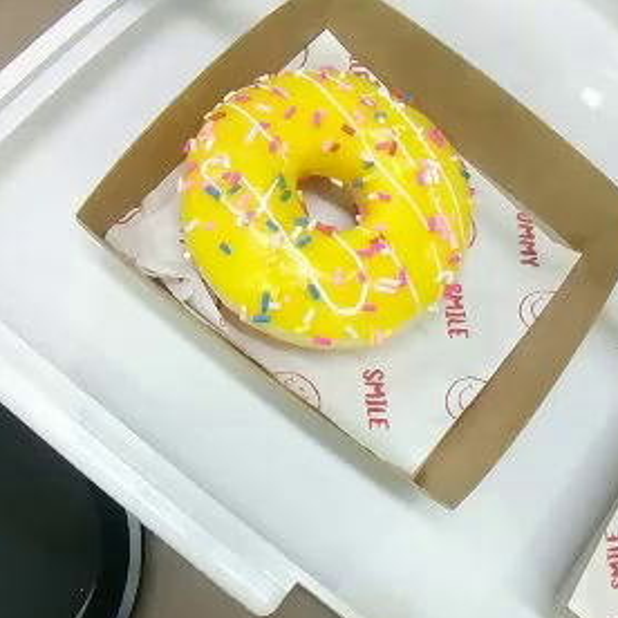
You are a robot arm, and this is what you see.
the yellow donut how wide
A: 0.062 meters B: 0.043 meters C: 0.090 meters
C
Could you estimate how far the cardboard box at 491,128 is from the camera?
A: 0.397 meters B: 0.266 meters
B
